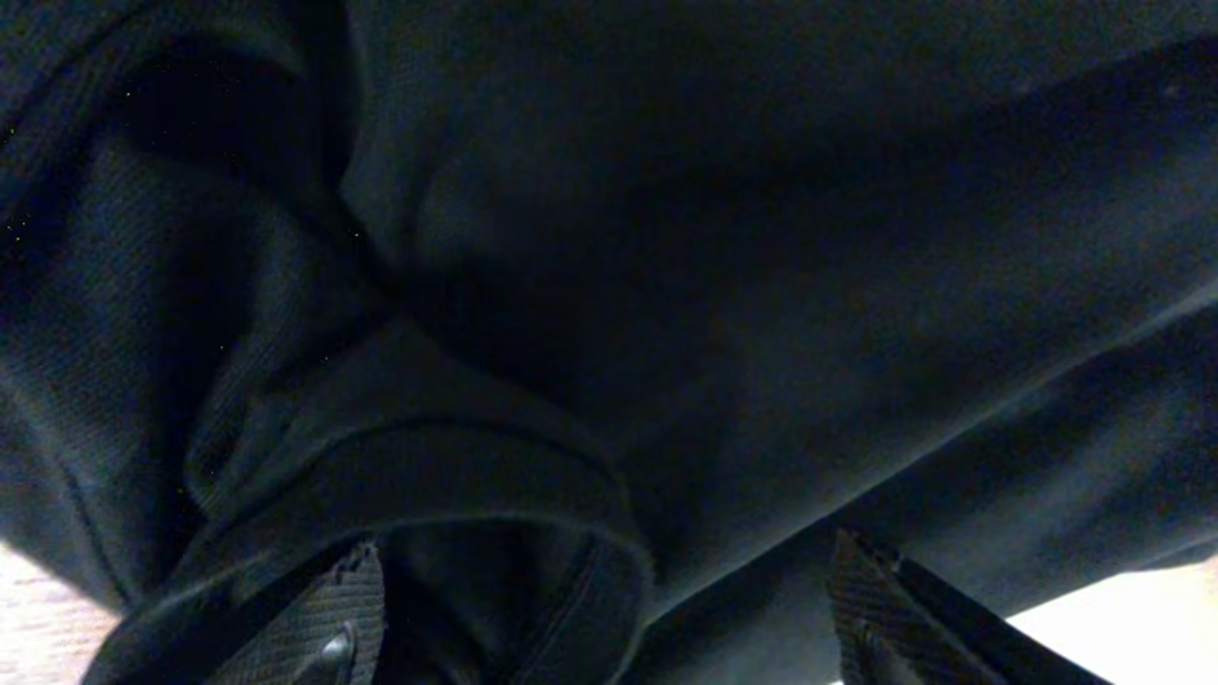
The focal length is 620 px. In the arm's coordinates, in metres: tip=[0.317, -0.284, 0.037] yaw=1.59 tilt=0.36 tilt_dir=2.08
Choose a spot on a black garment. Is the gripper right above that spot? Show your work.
Black garment: pixel (577, 295)
Spot straight below the gripper: (597, 548)
Gap right in the picture ≈ 0.008 m (as if seen from straight overhead; perspective puts the point's pixel left of the landing spot)
Gap up in the picture ≈ 0.033 m
Picture right, in the arm's axes = (cos(yaw), sin(yaw)) = (cos(1.59), sin(1.59)) = (-0.019, 1.000)
Picture up, in the arm's axes = (-sin(yaw), cos(yaw)) = (-1.000, -0.019)
Move = gap right × picture right + gap up × picture up = 0.008 × (-0.019, 1.000) + 0.033 × (-1.000, -0.019) = (-0.033, 0.007) m
Goal = tip + move = (0.317, -0.284) + (-0.033, 0.007) = (0.284, -0.277) m
Length of the move = √((-0.033)² + 0.007²) = 0.034 m
Lined up (within 0.02 m)? 0.034 ≥ 0.02, so no
